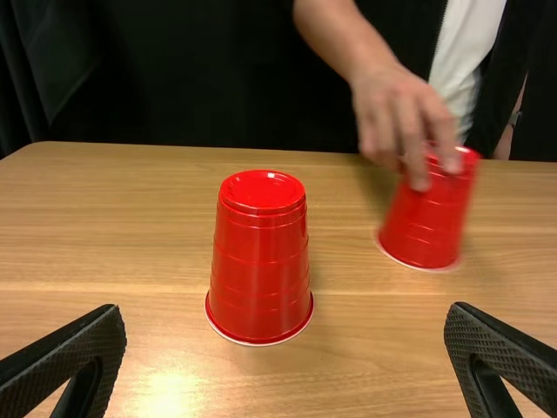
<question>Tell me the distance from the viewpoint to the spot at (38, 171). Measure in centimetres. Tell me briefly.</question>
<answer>From where the picture was taken, the spot at (38, 171) is about 49.0 cm away.</answer>
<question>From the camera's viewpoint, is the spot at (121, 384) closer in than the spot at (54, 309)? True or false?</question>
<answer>True.</answer>
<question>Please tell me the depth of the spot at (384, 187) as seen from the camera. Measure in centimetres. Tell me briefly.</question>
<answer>The distance from the camera to the spot at (384, 187) is 51.1 cm.</answer>
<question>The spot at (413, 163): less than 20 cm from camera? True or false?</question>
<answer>False.</answer>
